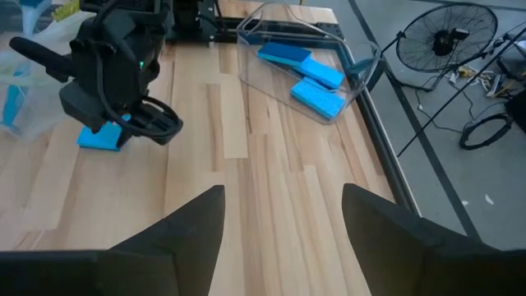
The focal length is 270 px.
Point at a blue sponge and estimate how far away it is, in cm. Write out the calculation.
Location: (313, 95)
Opposite edges: (295, 84), (338, 111)
Span in the image = √((338 − 295)² + (111 − 84)²) = 51 px
True span ≈ 10.4 cm
Depth = focal length × true span ÷ span in the image = 270 × 10.4 ÷ 51 = 55.1 cm
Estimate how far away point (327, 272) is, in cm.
38.4
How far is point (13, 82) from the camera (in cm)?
35.0
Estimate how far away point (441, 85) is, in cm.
204.6
